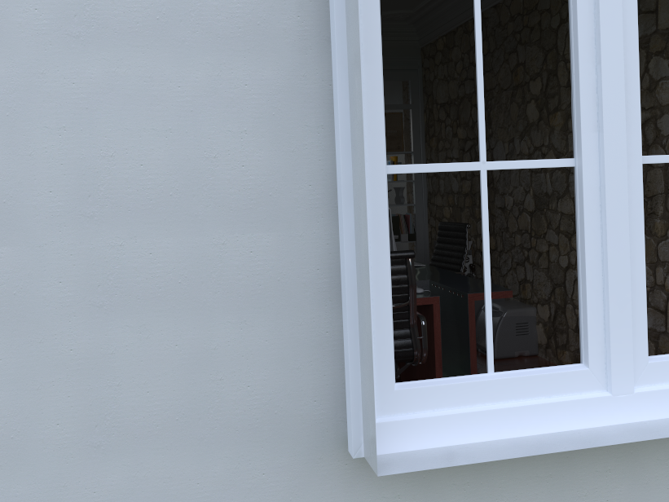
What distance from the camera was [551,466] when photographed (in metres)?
2.12

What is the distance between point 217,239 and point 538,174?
12.9 feet

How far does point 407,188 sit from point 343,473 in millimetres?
6602

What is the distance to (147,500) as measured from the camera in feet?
6.18

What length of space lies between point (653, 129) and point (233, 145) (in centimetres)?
298

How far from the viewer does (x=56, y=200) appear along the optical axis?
1.77m

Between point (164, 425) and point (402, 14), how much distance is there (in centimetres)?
583

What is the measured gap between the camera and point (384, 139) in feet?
5.95

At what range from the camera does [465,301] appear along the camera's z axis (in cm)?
404

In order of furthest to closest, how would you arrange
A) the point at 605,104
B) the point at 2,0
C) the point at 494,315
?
the point at 494,315 → the point at 605,104 → the point at 2,0

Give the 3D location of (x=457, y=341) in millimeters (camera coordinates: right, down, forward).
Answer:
(711, 517, 4206)

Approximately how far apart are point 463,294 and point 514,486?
6.64ft

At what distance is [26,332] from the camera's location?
1.79m

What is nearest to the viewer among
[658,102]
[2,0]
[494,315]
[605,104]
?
[2,0]

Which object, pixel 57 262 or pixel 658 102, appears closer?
pixel 57 262

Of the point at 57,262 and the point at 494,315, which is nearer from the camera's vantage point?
the point at 57,262

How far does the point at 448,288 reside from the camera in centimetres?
429

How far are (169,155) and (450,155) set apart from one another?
5.44 metres

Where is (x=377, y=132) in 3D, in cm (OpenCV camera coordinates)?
(11, -30, 181)

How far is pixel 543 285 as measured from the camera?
5.37 meters

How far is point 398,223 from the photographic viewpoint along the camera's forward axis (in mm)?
7734

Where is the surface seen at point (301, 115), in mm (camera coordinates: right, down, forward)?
(-88, -358, 1884)

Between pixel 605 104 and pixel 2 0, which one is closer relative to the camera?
pixel 2 0
